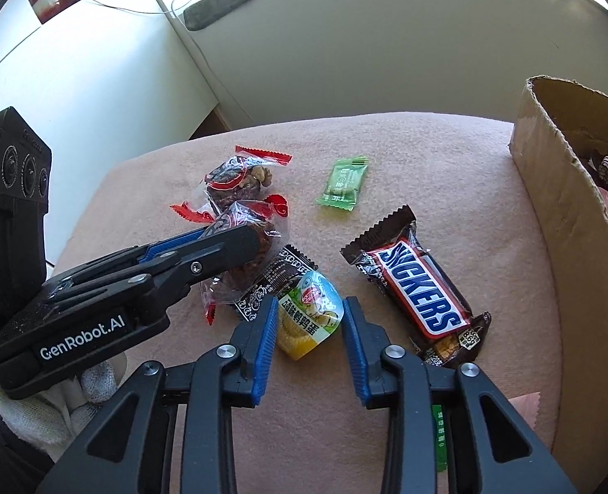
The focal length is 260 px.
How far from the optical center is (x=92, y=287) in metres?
0.071

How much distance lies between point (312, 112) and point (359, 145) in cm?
51.3

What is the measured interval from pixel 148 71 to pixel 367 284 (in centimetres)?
66.3

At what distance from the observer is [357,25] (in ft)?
1.194

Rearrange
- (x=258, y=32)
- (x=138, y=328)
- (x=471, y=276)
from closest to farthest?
(x=138, y=328) → (x=471, y=276) → (x=258, y=32)

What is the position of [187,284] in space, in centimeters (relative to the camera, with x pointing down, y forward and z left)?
(1.5, 9.6, 4.8)

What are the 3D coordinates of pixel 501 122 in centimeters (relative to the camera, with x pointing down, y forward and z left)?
(-10.1, 14.4, -16.3)

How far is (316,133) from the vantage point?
7.90 inches

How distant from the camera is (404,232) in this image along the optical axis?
0.390 ft

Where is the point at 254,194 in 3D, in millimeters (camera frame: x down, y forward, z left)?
(-37, 174, 35)

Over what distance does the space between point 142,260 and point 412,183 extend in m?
0.169

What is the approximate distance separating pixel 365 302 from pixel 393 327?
1.9 cm

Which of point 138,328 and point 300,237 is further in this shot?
point 300,237

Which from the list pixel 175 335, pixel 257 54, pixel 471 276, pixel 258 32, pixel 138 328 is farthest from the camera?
pixel 257 54

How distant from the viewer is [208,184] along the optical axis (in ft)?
0.522

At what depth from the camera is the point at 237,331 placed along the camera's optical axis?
0.092 meters

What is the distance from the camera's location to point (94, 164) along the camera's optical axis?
14.41 inches

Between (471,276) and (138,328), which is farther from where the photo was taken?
(471,276)

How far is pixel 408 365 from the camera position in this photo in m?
0.070

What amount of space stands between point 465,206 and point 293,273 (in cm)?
10.7

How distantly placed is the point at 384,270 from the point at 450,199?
0.067m

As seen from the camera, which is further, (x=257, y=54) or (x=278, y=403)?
(x=257, y=54)

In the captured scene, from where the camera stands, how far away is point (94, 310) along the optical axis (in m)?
0.050
